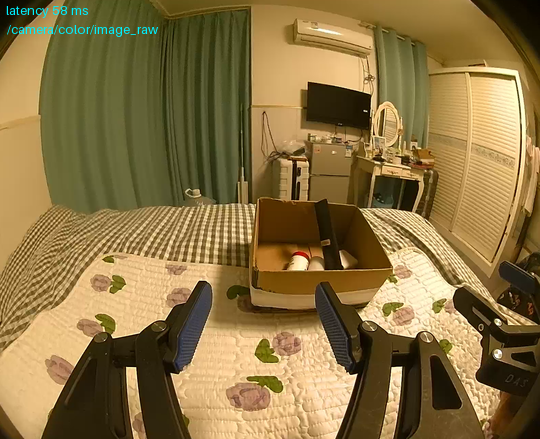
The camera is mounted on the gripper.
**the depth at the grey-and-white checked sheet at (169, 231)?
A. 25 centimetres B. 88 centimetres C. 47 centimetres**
C. 47 centimetres

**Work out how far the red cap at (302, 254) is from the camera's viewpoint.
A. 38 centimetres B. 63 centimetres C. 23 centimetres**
A. 38 centimetres

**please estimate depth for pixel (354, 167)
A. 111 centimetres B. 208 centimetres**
B. 208 centimetres

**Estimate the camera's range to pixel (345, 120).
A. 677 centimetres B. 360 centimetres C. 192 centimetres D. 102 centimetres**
C. 192 centimetres

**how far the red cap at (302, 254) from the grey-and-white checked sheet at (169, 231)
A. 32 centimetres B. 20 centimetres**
A. 32 centimetres

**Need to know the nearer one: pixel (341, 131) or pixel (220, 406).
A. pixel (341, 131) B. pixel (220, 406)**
B. pixel (220, 406)

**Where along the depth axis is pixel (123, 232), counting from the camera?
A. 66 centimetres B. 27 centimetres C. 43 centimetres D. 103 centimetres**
C. 43 centimetres

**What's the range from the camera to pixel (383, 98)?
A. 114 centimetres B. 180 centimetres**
B. 180 centimetres

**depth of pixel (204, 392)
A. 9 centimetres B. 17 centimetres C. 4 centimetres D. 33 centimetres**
B. 17 centimetres

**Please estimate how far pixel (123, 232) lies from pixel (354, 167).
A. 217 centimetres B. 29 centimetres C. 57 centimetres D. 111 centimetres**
A. 217 centimetres

